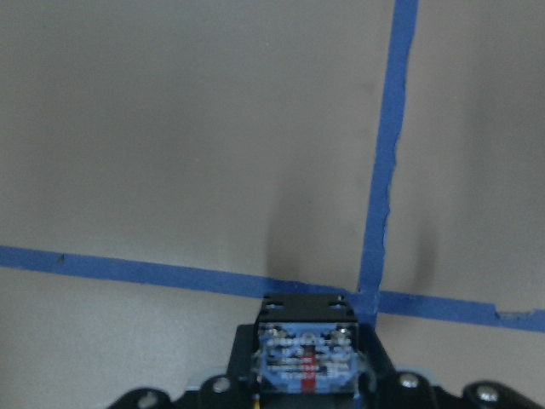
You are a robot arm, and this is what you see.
Can you tell how far point (204, 158) is from the camera, in cm?
17.4cm.
Work out how far point (204, 106) is from the camera's viewpoint. Measure in cm.
17.3cm.
7.4cm — is point (347, 86) closer than that to the camera?
No.
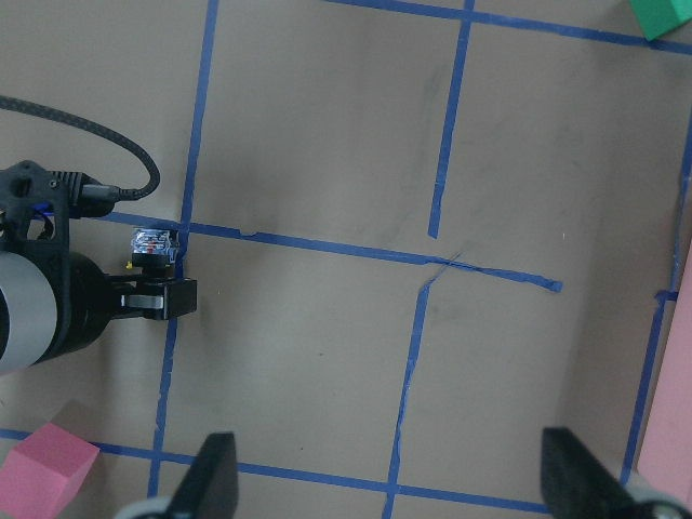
Can you tell how far point (400, 130) is from the camera, in cm?
48.7cm.
Work out how far point (164, 133) is from the camera's viewpoint. Measure in cm.
48.7cm.
60cm — is point (54, 241) closer than that to the camera?
Yes.
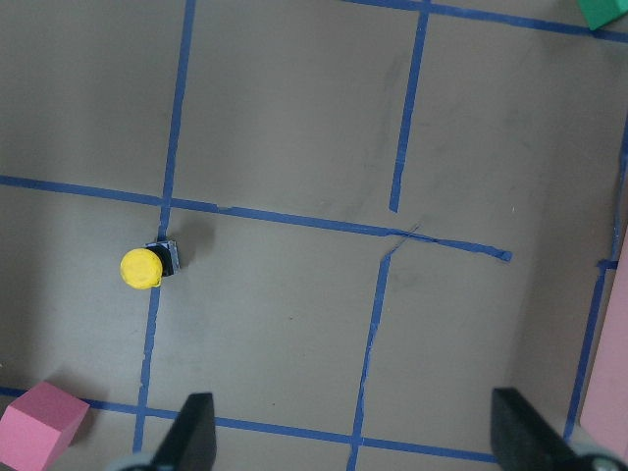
Can you tell how far point (98, 217) is from the camera, in cm?
49.1cm.
Work out how far point (450, 16) is from the camera's viewpoint. Measure in cm.
47.2cm.
70cm — is point (423, 333) closer than that to the camera?
Yes.
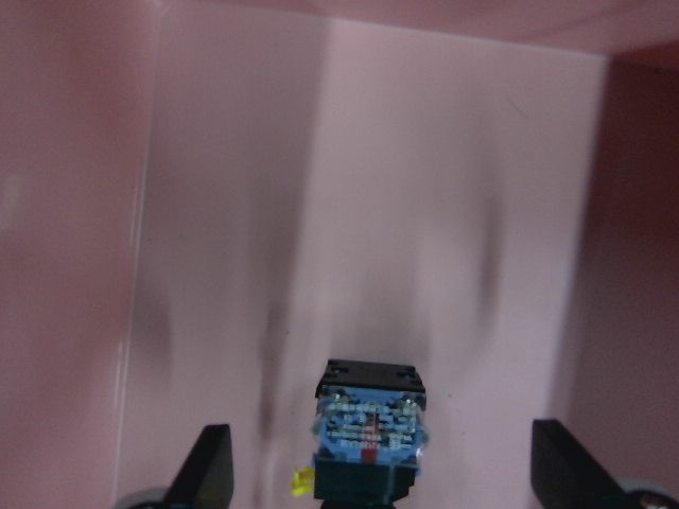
Can you tell how far point (497, 186) is from the camera, in cm?
17.3cm.
Work out how far point (517, 120) is from the camera's viewpoint. Measure in cm.
17.1cm.
6cm — is point (24, 125) closer than that to the camera?
No.
